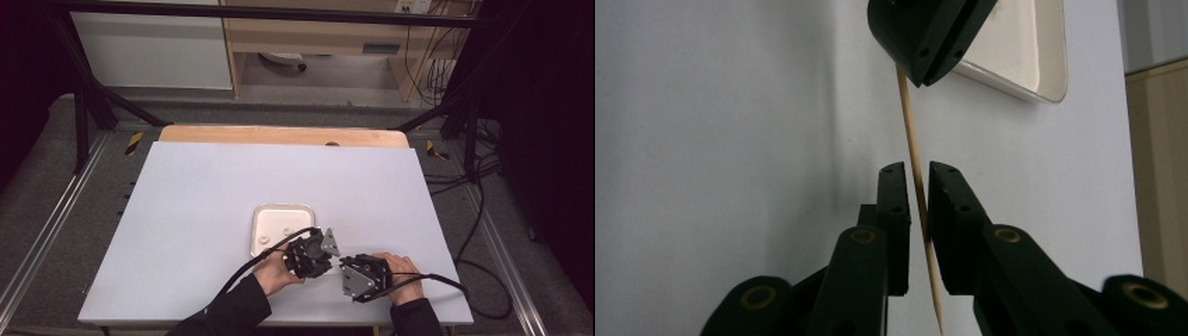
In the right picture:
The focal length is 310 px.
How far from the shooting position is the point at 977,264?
67mm

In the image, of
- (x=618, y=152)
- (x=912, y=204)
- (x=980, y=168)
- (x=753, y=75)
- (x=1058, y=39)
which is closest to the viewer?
(x=618, y=152)

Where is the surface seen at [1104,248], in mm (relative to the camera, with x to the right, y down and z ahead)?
(193, 73, 272)

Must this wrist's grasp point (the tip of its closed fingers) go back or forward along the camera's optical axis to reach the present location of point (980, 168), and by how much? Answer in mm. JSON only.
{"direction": "forward", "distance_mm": 55}

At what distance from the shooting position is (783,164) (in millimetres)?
99

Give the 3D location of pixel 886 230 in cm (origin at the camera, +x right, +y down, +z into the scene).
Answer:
(-0.1, 1.4, 6.9)

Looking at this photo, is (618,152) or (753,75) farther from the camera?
(753,75)

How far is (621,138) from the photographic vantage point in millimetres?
74

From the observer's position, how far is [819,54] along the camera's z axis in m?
0.11

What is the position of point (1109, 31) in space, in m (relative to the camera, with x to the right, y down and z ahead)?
(0.251, -0.156, 0.345)

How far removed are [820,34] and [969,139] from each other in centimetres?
9.2

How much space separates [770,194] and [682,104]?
0.113 feet

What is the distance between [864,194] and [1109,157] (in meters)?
0.30

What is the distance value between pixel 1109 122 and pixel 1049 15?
15.8cm

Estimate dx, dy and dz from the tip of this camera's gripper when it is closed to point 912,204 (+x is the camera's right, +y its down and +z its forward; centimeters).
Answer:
(0.0, 0.8, 1.2)

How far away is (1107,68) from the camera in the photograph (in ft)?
1.07

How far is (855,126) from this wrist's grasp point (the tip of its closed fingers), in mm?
32

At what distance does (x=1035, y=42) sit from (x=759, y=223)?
221mm

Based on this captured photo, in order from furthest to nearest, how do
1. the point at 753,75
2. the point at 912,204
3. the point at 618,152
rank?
the point at 912,204 > the point at 753,75 > the point at 618,152

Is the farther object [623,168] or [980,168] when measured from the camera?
[980,168]

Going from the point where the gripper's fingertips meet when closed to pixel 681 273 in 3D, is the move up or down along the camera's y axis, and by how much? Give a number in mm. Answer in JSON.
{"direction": "down", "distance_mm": 21}

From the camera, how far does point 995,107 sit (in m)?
0.18

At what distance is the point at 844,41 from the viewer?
0.12 metres

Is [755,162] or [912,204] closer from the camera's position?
[755,162]

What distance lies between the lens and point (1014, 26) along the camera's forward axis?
202mm

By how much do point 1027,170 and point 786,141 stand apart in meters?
0.16

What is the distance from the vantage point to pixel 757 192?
9.3 cm
